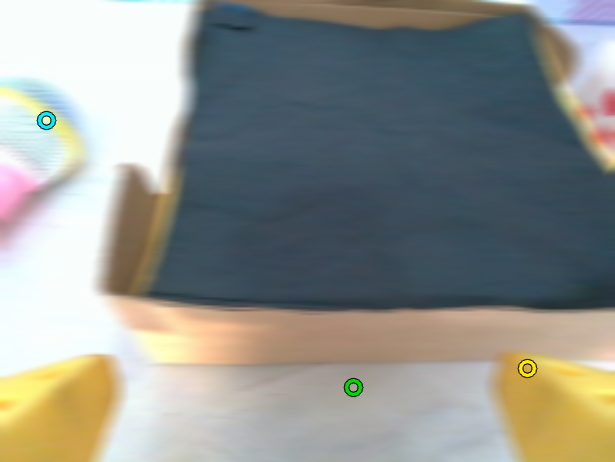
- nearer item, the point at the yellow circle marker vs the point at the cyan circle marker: The point at the yellow circle marker.
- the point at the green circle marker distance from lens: 14.5 cm.
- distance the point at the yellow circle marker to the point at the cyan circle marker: 20.8 cm.
